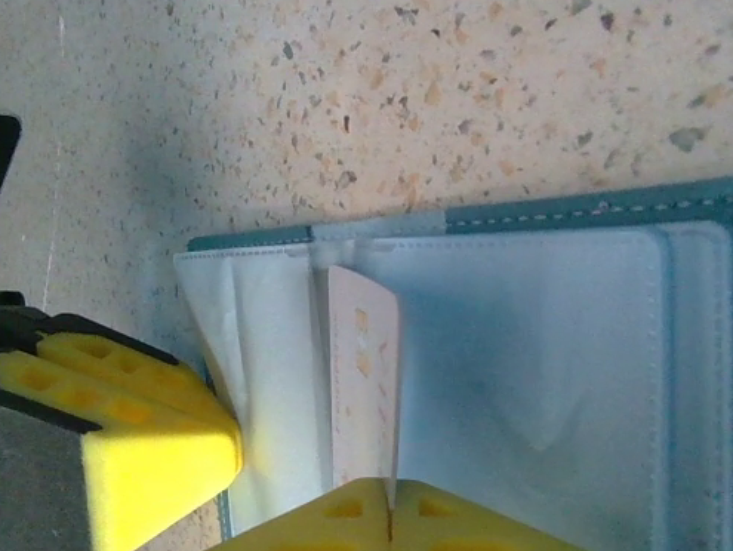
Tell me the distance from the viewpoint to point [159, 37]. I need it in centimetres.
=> Roughly 19.7 centimetres.
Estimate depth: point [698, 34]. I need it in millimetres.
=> Roughly 74 millimetres from the viewpoint.
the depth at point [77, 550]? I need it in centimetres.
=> The camera is 13.1 centimetres from point [77, 550].
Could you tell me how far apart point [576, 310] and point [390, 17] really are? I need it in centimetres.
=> Around 6.9 centimetres, point to point.
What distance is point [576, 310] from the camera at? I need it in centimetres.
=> Point [576, 310] sits about 8.5 centimetres away.
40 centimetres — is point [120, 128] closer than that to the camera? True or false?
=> True
